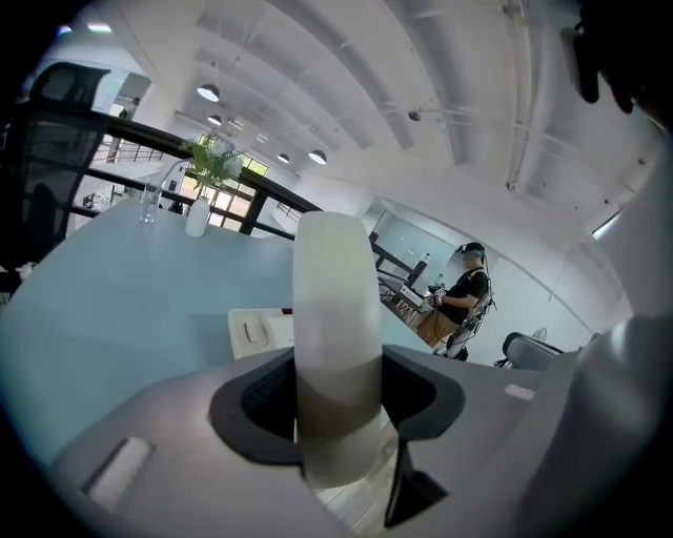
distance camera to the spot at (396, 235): 477.2 cm
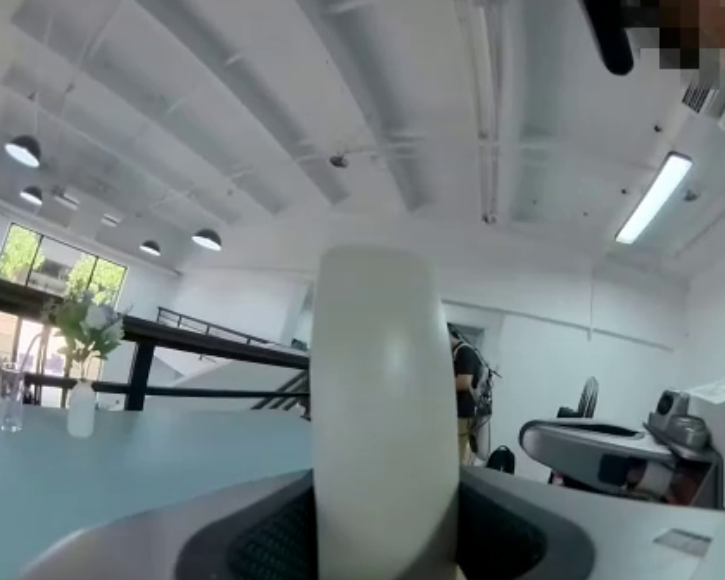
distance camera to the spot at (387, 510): 6.9 cm
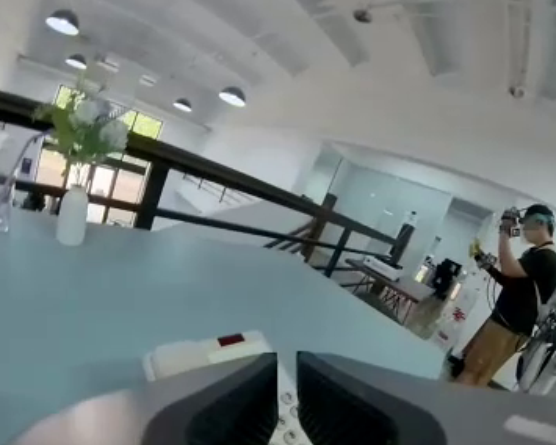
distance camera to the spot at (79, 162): 39.3 cm
